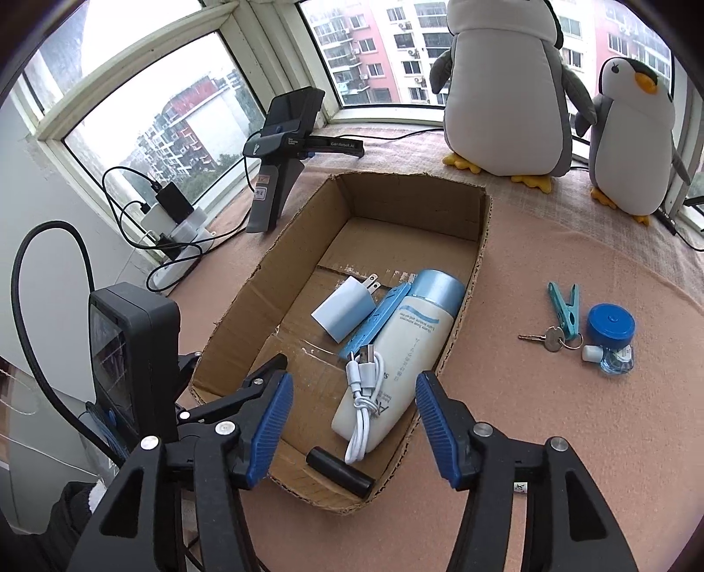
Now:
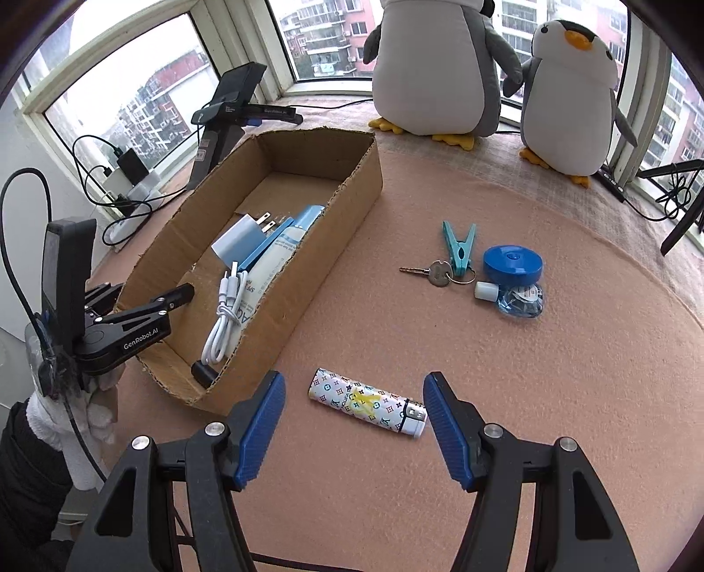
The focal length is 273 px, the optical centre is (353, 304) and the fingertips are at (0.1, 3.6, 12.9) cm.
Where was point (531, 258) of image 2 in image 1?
[626, 319]
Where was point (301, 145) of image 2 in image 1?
[392, 190]
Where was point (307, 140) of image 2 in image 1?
[401, 186]
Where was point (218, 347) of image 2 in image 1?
[363, 446]
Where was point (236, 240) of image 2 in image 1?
[346, 309]
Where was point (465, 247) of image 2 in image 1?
[574, 311]
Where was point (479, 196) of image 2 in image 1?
[570, 248]
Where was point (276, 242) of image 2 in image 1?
[401, 315]
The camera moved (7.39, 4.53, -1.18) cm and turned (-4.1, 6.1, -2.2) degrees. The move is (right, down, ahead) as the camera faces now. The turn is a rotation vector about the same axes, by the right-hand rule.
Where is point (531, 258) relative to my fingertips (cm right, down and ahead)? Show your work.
Match in image 1: (626, 319)
Lens distortion: too large to triangulate
Depth by eye ~ 17.3 cm
Right of the camera ~ 13.6 cm
Down from the camera ~ -3.5 cm
Offset = (right, down, depth) - fingertips = (13.6, -3.5, 17.3) - (0.1, 3.6, 12.9) = (13.5, -7.1, 4.4) cm
Between the fingers? no
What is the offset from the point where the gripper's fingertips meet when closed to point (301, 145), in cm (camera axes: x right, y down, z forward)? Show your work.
Match in image 1: (392, 190)
Lens distortion: too large to triangulate
Depth by eye ~ 25.5 cm
Right of the camera ~ -5.6 cm
Down from the camera ~ -17.3 cm
Offset = (right, down, depth) - fingertips = (-5.6, -17.3, 25.5) - (0.1, 3.6, 12.9) = (-5.7, -20.9, 12.6) cm
Between the fingers? no
